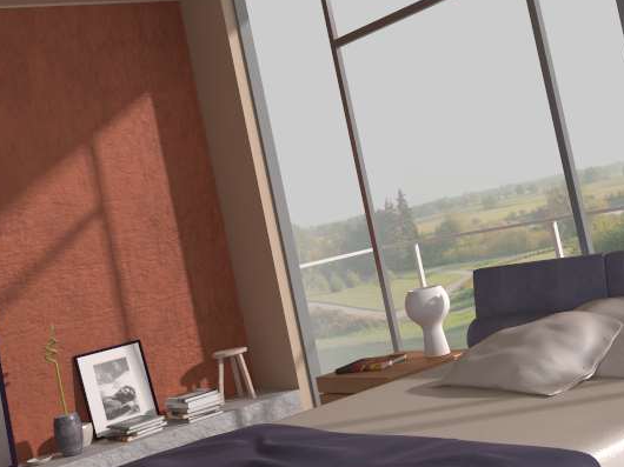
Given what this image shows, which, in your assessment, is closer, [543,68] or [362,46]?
[543,68]

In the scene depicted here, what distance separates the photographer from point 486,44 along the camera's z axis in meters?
23.6

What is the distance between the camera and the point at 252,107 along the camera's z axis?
7.18 meters

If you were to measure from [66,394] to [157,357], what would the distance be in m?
0.66

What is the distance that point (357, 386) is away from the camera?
16.8ft

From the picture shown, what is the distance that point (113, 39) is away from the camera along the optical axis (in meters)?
7.31

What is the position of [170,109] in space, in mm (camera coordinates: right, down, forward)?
(-1009, -884, 7490)

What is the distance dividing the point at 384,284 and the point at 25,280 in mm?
2301

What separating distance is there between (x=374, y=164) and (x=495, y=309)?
1917 cm

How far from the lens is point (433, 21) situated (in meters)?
23.7

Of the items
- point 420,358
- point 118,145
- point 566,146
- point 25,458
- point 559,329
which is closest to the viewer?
point 559,329

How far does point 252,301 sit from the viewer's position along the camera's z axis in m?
7.48

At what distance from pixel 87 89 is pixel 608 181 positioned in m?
18.2

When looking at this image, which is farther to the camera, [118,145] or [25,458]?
[118,145]

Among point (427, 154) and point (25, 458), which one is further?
point (427, 154)

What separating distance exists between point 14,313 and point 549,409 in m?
4.25

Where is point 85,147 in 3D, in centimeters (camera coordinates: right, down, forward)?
(-152, -58, 713)

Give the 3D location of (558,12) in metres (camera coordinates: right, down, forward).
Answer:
(5.66, -5.07, 23.39)

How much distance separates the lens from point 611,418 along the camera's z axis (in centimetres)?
314

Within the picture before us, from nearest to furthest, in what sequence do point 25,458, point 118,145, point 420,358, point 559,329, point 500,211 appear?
point 559,329 → point 420,358 → point 25,458 → point 118,145 → point 500,211

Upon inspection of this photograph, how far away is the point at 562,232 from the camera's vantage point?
23523 mm

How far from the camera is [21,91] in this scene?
6.93 m

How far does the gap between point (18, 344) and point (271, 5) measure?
18.4 meters
